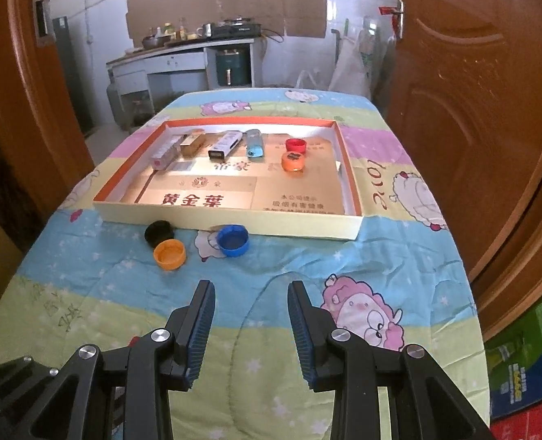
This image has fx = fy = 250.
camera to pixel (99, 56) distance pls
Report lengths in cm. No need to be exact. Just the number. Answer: 178
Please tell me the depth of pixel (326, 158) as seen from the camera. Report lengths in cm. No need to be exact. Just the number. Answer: 34
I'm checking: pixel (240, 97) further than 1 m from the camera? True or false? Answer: false
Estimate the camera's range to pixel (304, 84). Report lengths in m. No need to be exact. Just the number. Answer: 1.25
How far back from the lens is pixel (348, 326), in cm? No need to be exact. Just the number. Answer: 18
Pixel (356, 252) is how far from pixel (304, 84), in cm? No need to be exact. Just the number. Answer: 129
